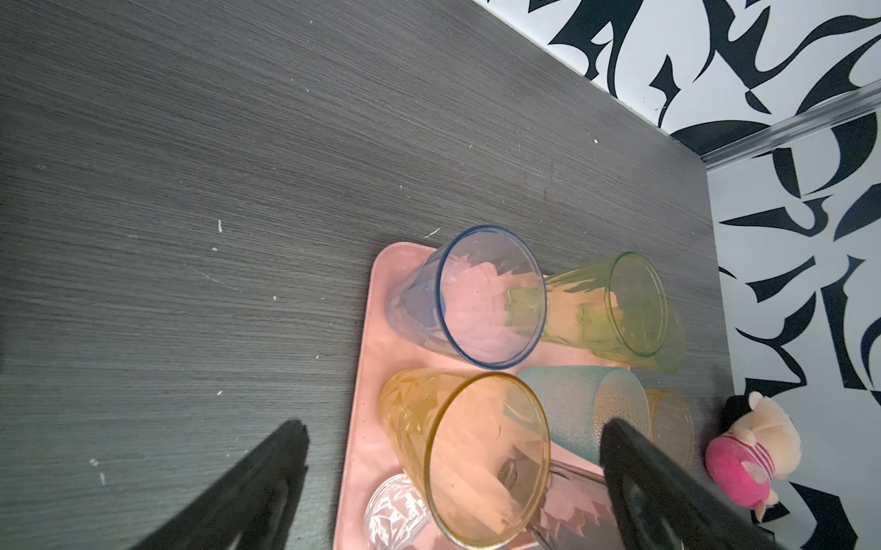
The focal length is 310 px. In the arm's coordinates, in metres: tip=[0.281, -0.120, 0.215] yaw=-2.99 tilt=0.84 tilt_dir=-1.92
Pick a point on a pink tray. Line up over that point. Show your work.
Pink tray: pixel (390, 354)
Going straight down, the gripper lands at: (336, 380)
Gap right in the image ≈ 0.046 m
Gap up in the image ≈ 0.020 m
Image right, in the arm's axes = (cos(yaw), sin(yaw)) = (cos(-2.99), sin(-2.99)) = (-0.989, -0.151)
Image up, in the arm's axes = (-sin(yaw), cos(yaw)) = (0.151, -0.989)
Move = gap right × image right + gap up × image up = 0.046 × (-0.989, -0.151) + 0.020 × (0.151, -0.989) = (-0.042, -0.027) m
Target = tip + move = (0.281, -0.120) + (-0.042, -0.027) = (0.239, -0.147) m
Distance to move = √((-0.042)² + (-0.027)²) = 0.050 m
Lined up already (within 0.02 m)? 0.050 ≥ 0.02, so no
